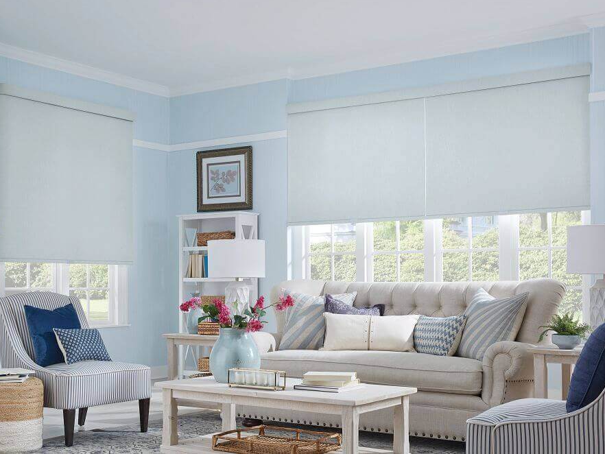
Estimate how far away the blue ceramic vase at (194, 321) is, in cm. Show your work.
Edge pixels: (198, 308), (190, 333)
Actual size ≈ 19.7 cm
Apparent size = √((198 − 190)² + (333 − 308)²) = 26 px
Focal length ≈ 780 px
Distance from the camera = focal length × actual size / apparent size = 780 × 19.7 / 26 = 591.0 cm
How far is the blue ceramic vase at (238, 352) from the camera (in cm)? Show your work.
Edge pixels: (226, 328), (226, 383)
Actual size ≈ 28.8 cm
Apparent size = 383 − 328 = 55 px
Distance from the camera = focal length × actual size / apparent size = 780 × 28.8 / 55 = 408.4 cm
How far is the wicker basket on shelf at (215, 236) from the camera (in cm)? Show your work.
Edge pixels: (196, 240), (235, 237)
Actual size ≈ 34.5 cm
Apparent size = √((235 − 196)² + (240 − 237)²) = 39 px
Distance from the camera = focal length × actual size / apparent size = 780 × 34.5 / 39 = 690.0 cm
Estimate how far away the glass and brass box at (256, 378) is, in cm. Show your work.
Edge pixels: (228, 377), (285, 381)
Actual size ≈ 28.1 cm
Apparent size = √((285 − 228)² + (381 − 377)²) = 57 px
Distance from the camera = focal length × actual size / apparent size = 780 × 28.1 / 57 = 384.5 cm
